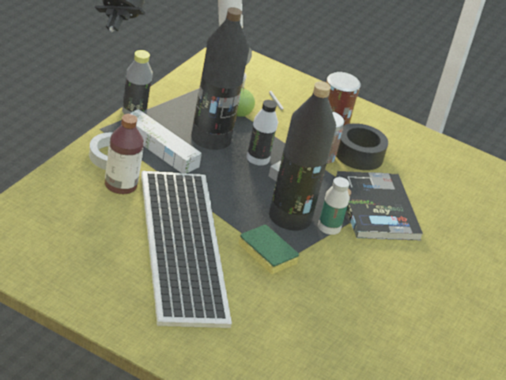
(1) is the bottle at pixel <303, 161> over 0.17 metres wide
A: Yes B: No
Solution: B
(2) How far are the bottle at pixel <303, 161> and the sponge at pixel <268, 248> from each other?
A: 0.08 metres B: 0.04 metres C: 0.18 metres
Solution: C
